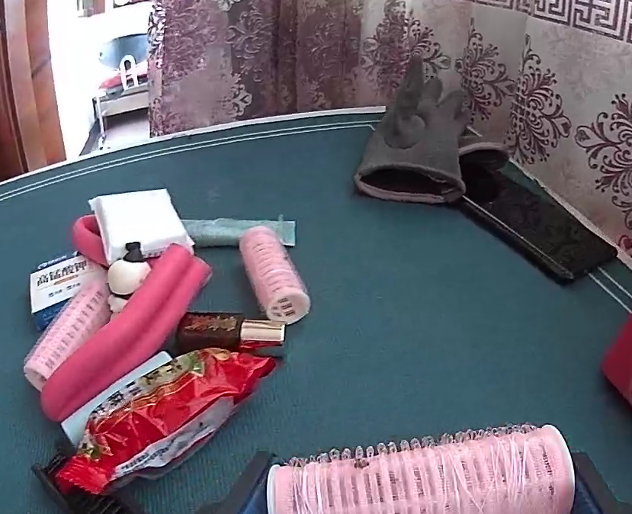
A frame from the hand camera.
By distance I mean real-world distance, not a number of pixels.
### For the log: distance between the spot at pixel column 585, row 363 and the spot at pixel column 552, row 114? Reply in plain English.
About 0.26 meters, straight-line.

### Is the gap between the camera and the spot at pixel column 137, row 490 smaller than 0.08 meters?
Nope.

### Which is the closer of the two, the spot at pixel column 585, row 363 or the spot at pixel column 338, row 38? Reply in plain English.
The spot at pixel column 585, row 363, it seems.

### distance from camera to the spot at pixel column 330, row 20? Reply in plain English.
Depth: 0.53 meters.

